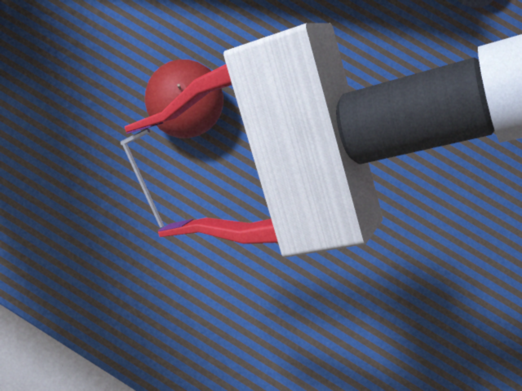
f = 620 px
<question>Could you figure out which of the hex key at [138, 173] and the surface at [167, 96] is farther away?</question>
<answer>surface at [167, 96]</answer>
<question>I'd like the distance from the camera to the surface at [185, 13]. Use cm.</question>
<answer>65.5</answer>
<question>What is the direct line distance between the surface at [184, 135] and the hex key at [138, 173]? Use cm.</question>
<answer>19.7</answer>
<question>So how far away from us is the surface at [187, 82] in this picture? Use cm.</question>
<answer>57.3</answer>
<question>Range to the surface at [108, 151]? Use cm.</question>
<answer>63.5</answer>
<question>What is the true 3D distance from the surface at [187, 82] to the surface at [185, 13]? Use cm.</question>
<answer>12.1</answer>
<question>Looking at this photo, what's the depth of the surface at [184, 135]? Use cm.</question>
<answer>59.7</answer>
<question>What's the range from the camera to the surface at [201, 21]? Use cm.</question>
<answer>65.4</answer>
